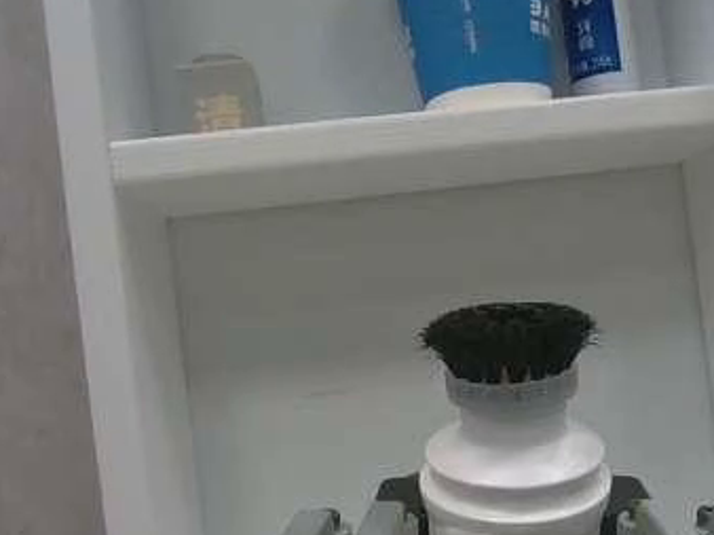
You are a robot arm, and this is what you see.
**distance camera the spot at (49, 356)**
42 centimetres.

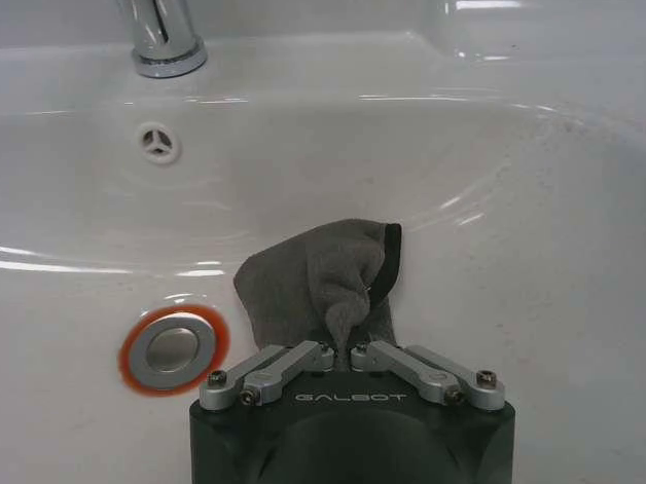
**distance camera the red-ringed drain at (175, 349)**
26 centimetres.

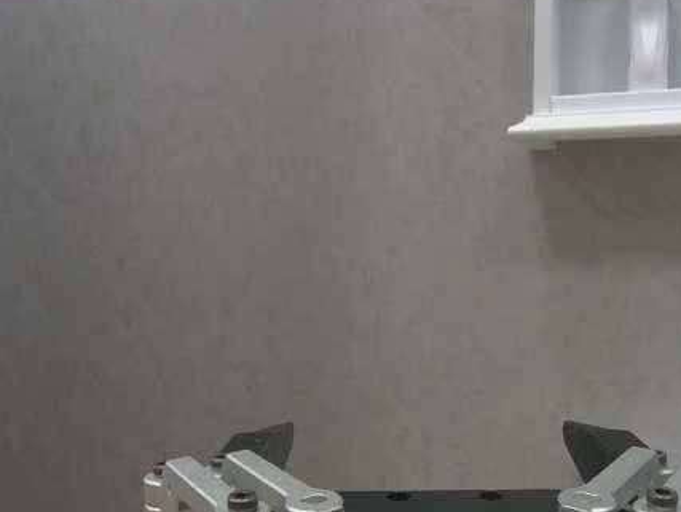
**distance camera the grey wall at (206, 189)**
92 centimetres.

